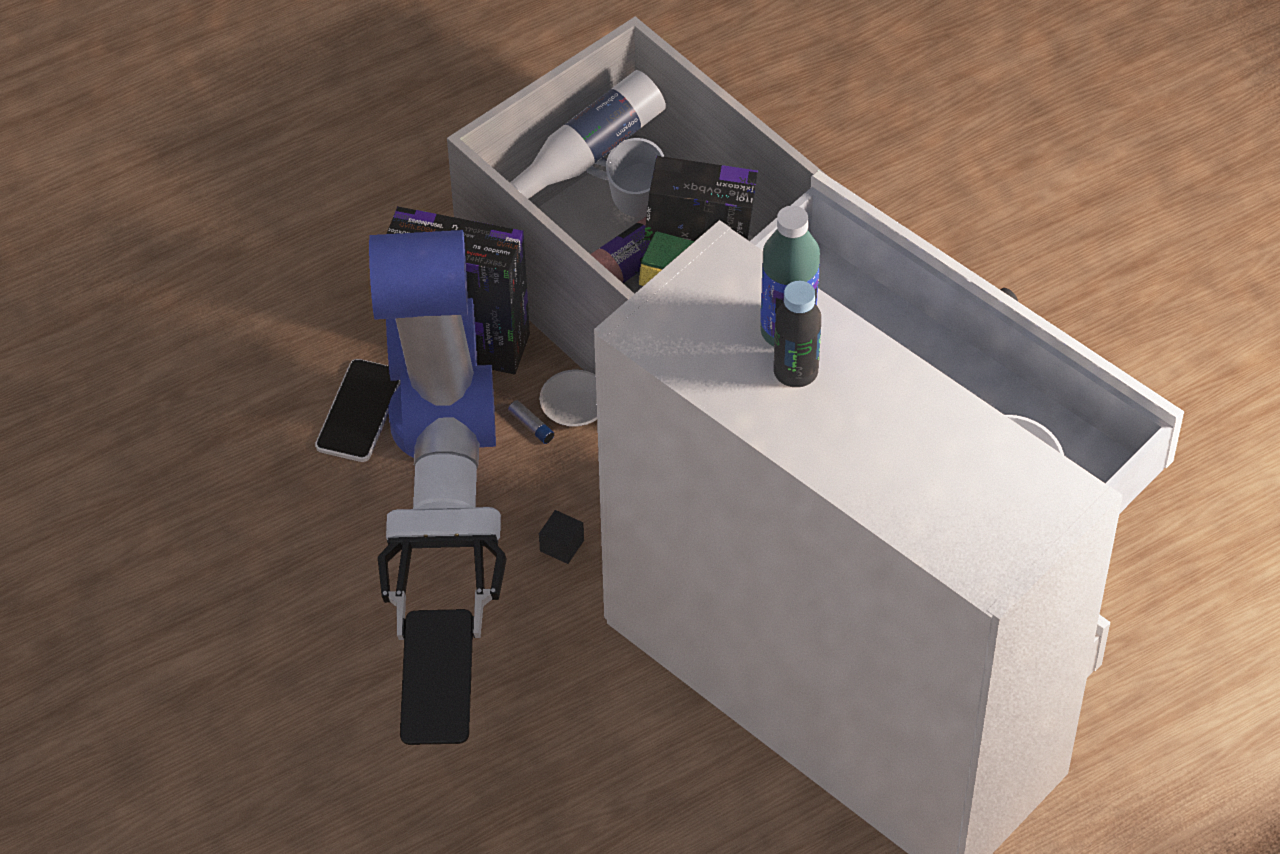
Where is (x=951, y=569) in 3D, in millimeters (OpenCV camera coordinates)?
(299, 137, 3049)

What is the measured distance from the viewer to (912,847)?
11.350 feet

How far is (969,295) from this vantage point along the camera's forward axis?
328.9cm

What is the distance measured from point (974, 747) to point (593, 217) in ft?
3.506

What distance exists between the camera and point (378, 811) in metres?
3.515

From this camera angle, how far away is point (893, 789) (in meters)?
3.402

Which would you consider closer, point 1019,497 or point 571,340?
point 1019,497

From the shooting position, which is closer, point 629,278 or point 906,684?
point 906,684

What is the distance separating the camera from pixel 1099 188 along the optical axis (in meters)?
4.037

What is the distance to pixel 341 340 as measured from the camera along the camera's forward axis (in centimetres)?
390.5

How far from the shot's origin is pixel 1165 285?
12.937 ft

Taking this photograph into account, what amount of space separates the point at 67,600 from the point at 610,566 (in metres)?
0.647

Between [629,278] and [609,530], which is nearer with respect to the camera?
[609,530]

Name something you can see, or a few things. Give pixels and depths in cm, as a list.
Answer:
- phone [436, 677]: 337.3 cm
- bottle [786, 264]: 310.5 cm

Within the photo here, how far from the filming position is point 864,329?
3222 mm

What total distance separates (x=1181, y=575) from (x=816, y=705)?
0.539 metres

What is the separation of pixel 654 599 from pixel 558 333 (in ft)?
1.565

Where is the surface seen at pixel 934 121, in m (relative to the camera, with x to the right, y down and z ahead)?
(0.381, -0.395, 4.107)
